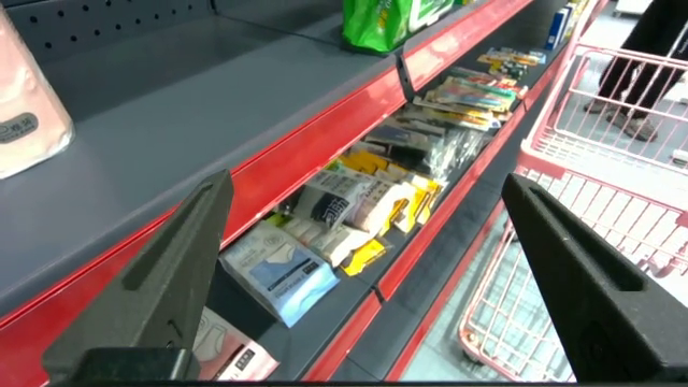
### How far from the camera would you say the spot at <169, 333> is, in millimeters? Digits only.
81

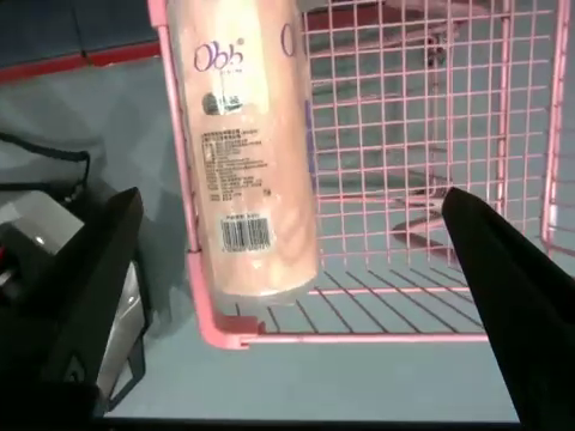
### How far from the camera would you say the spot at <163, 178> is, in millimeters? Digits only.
944

